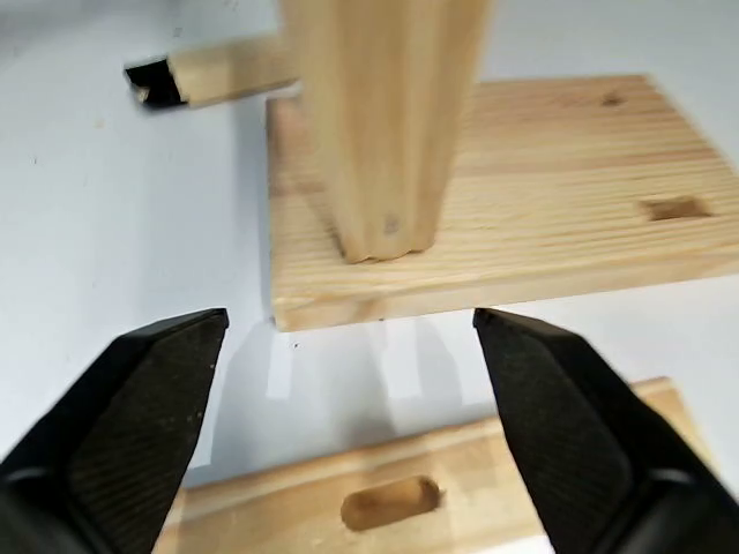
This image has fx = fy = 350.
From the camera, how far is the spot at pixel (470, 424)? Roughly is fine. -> 5 in
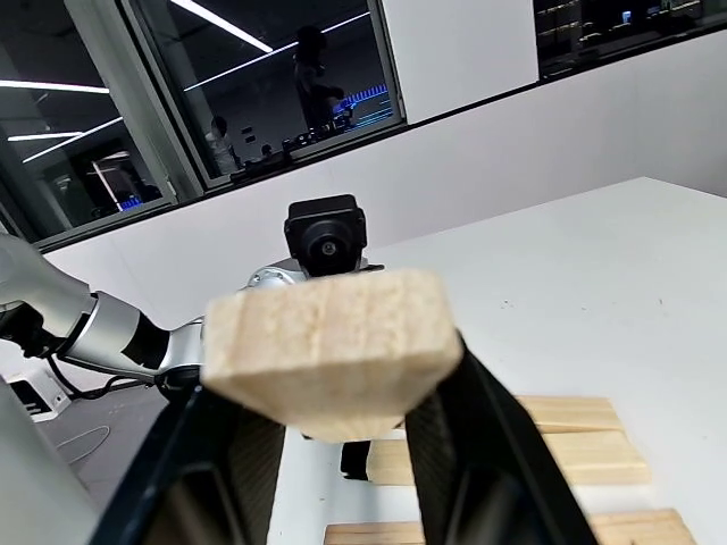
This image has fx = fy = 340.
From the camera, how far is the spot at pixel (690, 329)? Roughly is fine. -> 14 in
